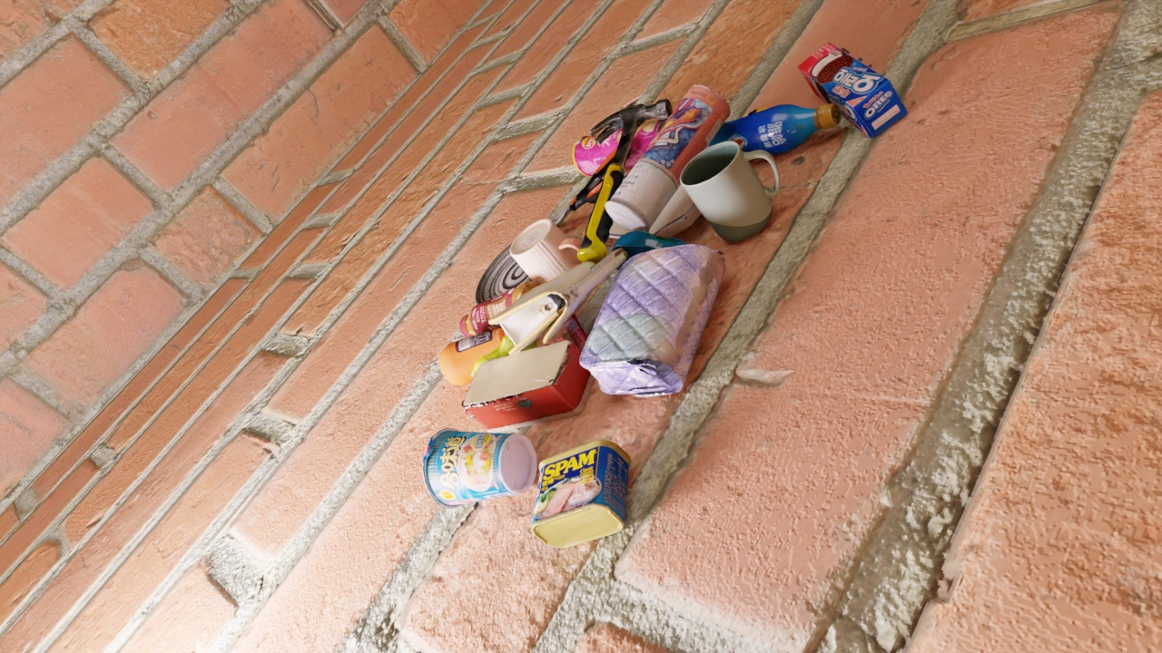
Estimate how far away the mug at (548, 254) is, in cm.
122.6
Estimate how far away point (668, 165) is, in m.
1.110
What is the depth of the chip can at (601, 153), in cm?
140.7
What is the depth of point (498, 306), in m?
1.236
